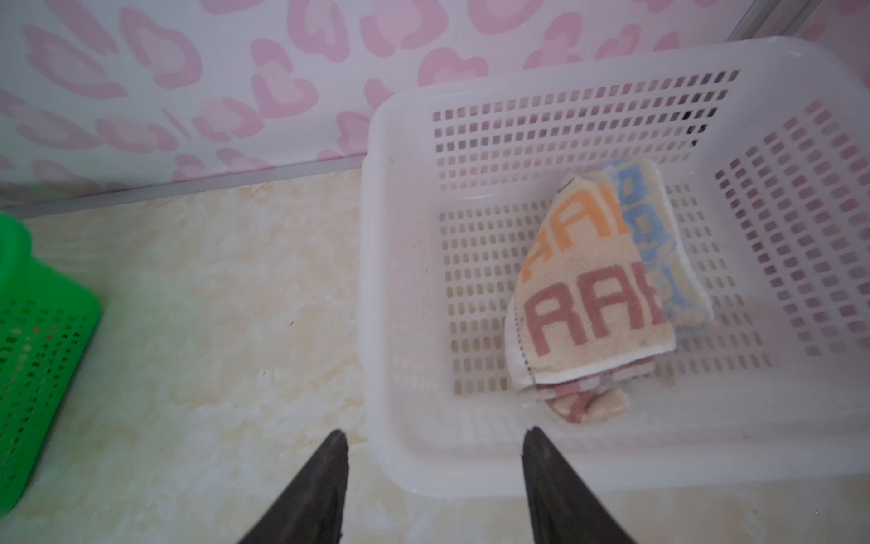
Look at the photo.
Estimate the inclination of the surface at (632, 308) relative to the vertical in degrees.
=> approximately 75°
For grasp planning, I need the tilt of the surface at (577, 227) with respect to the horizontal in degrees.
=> approximately 34°
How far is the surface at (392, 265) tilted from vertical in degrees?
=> approximately 18°
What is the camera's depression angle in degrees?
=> approximately 66°
